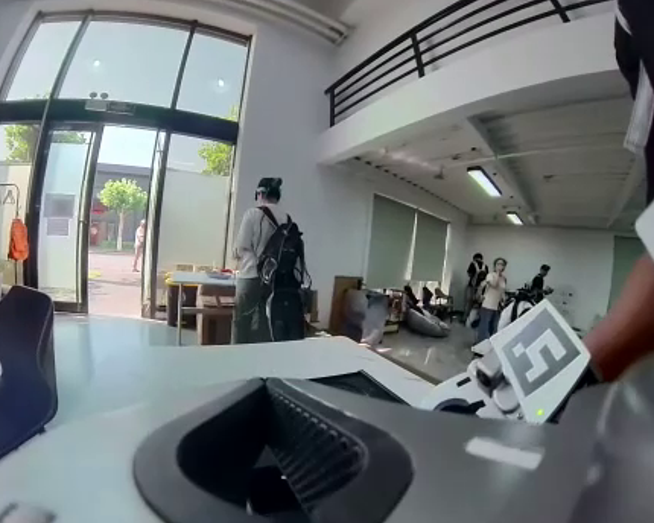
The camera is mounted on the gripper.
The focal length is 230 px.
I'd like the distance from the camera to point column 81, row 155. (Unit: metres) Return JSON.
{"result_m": 1.5}
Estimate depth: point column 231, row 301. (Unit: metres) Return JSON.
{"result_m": 2.0}
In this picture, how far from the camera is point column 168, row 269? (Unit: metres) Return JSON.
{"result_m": 2.4}
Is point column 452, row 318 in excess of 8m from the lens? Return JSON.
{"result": false}
